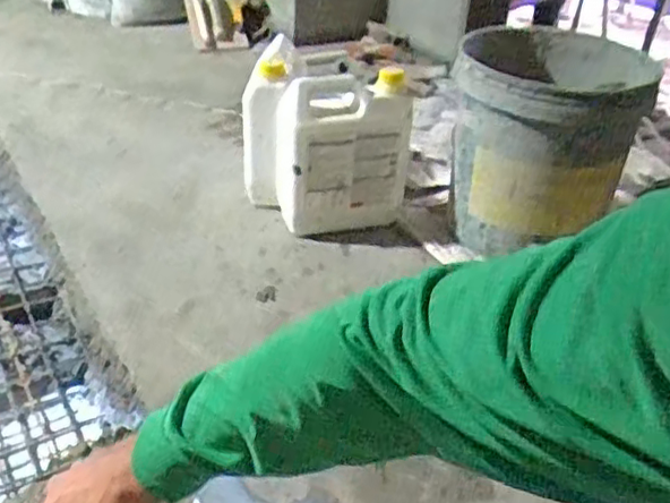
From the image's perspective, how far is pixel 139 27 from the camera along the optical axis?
2.158 m

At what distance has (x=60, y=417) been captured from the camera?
890 millimetres

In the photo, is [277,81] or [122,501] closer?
[122,501]

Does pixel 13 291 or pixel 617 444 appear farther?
pixel 13 291

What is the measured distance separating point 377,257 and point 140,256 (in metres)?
0.386

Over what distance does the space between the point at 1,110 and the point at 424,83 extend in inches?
40.56

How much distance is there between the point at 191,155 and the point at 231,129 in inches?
10.34

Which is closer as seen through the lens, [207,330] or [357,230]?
[207,330]

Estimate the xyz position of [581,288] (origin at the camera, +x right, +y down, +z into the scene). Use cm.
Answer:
(9.7, 1.4, 27.9)

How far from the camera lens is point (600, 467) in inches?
11.78

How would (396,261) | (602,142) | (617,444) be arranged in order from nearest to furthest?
(617,444) < (602,142) < (396,261)

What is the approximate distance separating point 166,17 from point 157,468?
1.943m

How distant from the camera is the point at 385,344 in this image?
1.229 ft

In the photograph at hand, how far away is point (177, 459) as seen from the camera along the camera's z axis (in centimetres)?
48.2

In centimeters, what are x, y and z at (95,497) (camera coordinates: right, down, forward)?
(-17.9, 18.4, 52.6)

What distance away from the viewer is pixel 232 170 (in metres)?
1.297

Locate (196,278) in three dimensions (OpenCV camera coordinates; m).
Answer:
(-0.207, 0.040, 1.052)

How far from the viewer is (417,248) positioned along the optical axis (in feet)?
3.884

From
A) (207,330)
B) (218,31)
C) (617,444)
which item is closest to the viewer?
(617,444)

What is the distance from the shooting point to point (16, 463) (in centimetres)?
82.3

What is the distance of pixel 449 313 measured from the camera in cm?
34.6

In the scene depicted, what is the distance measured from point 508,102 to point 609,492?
0.764m

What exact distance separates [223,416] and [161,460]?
0.217 ft
